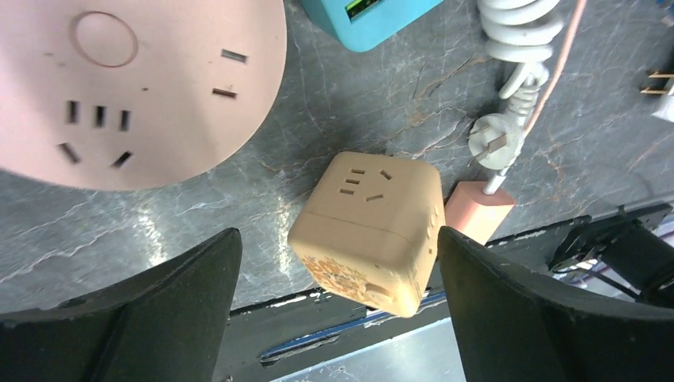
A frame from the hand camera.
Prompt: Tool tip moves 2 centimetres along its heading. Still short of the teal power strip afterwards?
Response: Yes.

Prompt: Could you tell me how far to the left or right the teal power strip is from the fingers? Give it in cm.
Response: 0.8 centimetres right.

